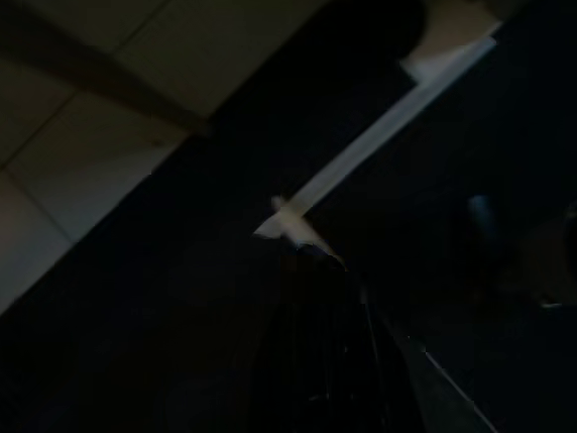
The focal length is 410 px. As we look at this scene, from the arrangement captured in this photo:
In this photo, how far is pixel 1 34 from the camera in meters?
0.240

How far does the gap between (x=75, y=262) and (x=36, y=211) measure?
10.1cm

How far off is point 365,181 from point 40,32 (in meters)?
0.427

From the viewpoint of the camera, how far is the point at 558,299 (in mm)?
392

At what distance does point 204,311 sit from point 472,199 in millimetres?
416

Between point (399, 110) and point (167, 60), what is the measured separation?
1.144ft

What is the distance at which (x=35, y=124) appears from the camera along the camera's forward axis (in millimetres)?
630

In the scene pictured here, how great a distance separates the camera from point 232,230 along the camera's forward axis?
0.599m

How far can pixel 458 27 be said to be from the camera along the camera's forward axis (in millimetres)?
580

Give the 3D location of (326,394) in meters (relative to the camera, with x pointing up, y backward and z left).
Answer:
(-0.032, -0.073, -0.007)

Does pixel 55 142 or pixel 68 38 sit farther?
pixel 55 142

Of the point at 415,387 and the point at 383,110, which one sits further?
the point at 383,110

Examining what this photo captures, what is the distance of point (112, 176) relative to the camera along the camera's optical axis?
2.022 feet

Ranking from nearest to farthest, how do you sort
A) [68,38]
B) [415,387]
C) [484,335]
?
1. [415,387]
2. [68,38]
3. [484,335]

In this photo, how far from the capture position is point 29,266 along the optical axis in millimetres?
622

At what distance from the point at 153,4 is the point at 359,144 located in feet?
1.222

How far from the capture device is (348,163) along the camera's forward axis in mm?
588

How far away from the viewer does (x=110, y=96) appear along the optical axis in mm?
344

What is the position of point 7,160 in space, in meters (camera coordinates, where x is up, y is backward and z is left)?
(0.087, -0.633, 0.441)

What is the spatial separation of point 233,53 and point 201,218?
0.246m

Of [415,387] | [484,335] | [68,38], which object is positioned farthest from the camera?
[484,335]

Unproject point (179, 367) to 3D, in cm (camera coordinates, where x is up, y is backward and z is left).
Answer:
(-22.6, -60.5, 16.4)
